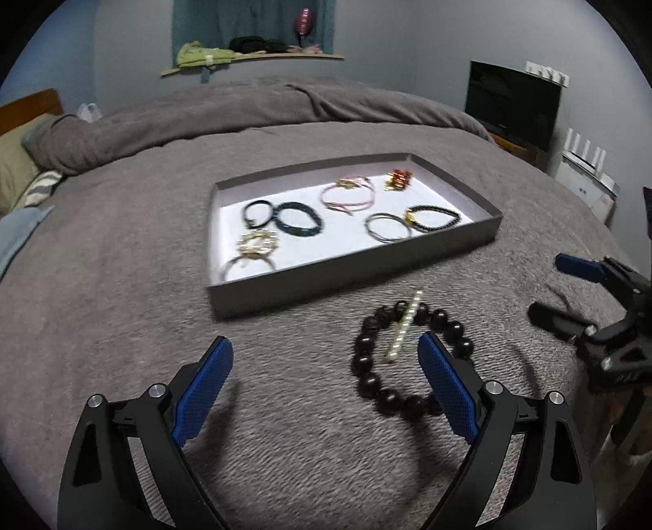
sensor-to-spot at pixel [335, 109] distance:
64.8 cm
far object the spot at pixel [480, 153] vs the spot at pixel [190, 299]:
the spot at pixel [480, 153]
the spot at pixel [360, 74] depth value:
189.2 cm
